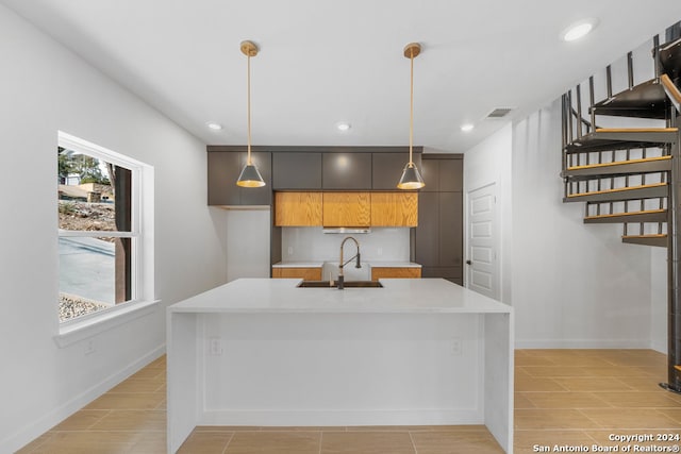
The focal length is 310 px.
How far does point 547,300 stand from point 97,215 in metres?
4.50

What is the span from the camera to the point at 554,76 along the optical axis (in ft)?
7.95

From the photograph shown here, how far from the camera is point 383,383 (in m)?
2.05

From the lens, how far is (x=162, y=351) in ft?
10.5

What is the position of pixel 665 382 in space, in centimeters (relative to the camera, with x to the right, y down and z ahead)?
(277, 132, 261)

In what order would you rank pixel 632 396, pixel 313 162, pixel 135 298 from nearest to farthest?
pixel 632 396, pixel 135 298, pixel 313 162

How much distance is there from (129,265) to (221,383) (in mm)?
1705

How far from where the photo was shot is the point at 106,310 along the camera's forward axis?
262cm

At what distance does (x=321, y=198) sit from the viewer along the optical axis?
176 inches

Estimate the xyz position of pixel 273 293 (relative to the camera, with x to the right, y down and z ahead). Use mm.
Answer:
(-454, 458, 2092)

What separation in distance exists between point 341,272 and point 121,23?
209 cm

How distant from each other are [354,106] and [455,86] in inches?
36.7

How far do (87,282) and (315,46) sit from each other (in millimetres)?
2532

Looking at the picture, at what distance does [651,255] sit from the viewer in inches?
132

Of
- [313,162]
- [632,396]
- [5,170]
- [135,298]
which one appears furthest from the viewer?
[313,162]

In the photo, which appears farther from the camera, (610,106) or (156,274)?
(156,274)

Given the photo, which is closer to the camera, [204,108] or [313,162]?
[204,108]

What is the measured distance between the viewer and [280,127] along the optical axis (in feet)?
11.8

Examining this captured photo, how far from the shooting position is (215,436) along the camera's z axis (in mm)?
1922

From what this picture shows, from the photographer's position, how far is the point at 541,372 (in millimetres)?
2812

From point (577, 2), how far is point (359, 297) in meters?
2.07

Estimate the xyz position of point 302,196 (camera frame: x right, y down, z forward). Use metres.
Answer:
(-0.55, -0.45, 4.47)

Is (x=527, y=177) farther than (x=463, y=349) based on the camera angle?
Yes
